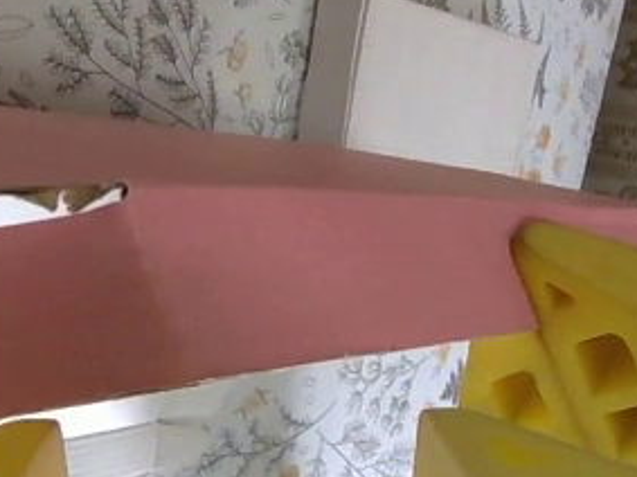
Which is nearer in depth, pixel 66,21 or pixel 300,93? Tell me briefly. Looks like pixel 66,21.
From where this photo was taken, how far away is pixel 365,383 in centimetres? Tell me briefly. Maybe 55.3 centimeters.
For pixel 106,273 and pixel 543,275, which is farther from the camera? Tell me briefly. Pixel 543,275 is farther.
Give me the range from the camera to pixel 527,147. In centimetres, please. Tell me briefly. About 66.3 centimeters.
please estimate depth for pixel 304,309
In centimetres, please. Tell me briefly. 12.3 centimeters, roughly.
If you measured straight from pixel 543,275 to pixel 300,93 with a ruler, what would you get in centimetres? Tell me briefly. About 28.4 centimeters apart.
